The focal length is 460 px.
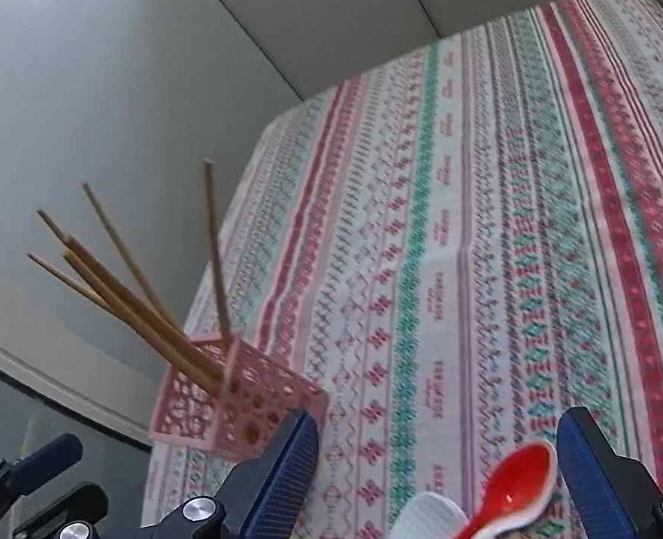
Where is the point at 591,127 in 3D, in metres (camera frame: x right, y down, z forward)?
(0.215, -0.127, 0.338)

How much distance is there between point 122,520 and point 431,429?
433mm

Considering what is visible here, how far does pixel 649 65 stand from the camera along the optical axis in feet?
1.088

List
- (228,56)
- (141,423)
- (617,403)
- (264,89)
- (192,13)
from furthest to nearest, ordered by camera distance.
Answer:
(264,89) → (228,56) → (192,13) → (141,423) → (617,403)

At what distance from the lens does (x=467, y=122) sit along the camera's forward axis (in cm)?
44.0

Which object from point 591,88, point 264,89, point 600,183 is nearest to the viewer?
point 600,183

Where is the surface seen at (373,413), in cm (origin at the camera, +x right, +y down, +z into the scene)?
(2.8, 10.1, 31.5)

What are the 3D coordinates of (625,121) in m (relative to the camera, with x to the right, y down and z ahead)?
(0.238, -0.131, 0.318)

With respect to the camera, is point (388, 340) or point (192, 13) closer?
point (388, 340)

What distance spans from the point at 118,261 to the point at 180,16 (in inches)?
21.79

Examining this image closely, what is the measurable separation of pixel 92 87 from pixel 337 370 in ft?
2.179

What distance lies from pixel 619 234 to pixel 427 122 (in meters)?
0.269

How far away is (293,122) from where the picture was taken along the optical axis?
0.680 m

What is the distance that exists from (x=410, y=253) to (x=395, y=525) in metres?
0.216

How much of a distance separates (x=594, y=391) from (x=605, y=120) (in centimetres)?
24.1

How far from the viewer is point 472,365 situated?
0.288 meters

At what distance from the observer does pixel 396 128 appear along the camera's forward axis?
508 mm

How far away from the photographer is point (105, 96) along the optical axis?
0.704m

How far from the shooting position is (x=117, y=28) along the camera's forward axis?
0.731m

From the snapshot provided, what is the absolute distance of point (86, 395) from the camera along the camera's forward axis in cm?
46.7

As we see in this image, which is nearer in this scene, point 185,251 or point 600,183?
point 600,183

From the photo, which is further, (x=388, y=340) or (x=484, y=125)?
(x=484, y=125)

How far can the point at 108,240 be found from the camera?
67.9cm
